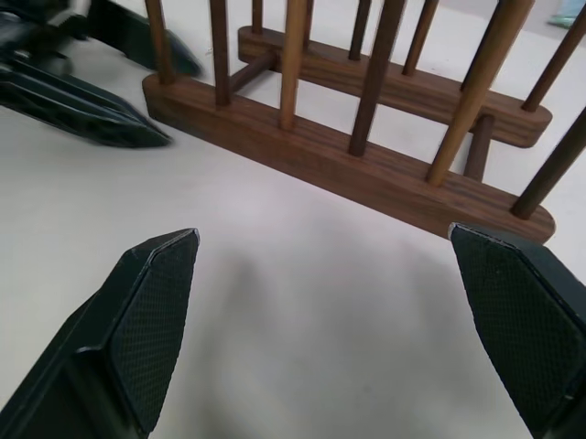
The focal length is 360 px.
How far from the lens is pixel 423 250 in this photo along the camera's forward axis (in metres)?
0.150

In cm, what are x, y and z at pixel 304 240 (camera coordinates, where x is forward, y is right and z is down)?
(15.0, 0.7, 0.9)

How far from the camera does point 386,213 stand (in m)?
0.163

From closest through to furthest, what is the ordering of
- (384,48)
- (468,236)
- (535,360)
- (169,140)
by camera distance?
1. (535,360)
2. (468,236)
3. (384,48)
4. (169,140)

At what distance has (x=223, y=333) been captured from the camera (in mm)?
118

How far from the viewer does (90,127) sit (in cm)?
17.1

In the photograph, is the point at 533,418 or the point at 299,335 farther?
the point at 299,335

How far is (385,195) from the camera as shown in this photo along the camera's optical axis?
0.158 meters

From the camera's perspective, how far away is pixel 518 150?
8.43 inches

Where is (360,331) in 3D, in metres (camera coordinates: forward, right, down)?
(0.122, 0.024, 0.038)

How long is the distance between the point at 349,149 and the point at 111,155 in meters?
0.115

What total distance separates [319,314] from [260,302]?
21 mm

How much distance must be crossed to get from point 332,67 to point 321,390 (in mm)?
200

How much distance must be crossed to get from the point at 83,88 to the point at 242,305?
0.129 m

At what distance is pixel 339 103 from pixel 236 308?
0.525ft

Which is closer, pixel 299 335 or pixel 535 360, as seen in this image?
pixel 535 360

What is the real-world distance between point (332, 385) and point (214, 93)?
0.155 m

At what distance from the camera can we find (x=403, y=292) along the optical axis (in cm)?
13.3

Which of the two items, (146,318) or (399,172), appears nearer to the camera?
(146,318)

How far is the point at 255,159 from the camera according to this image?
0.604ft

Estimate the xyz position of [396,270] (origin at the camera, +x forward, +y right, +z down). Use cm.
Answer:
(14.1, 4.3, 2.0)

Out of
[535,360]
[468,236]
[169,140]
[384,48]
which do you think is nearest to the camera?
[535,360]

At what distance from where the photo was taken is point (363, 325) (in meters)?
0.124
